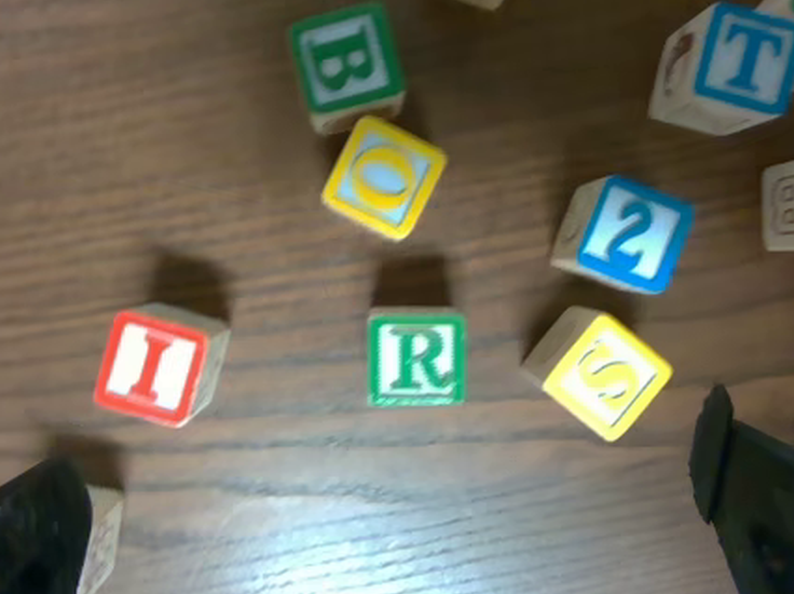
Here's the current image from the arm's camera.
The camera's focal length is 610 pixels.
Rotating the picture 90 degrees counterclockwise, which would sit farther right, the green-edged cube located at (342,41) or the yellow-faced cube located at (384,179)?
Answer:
the yellow-faced cube
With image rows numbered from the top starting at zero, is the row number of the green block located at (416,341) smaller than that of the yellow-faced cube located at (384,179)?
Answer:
no
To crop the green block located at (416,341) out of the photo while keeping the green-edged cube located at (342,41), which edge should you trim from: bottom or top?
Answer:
bottom
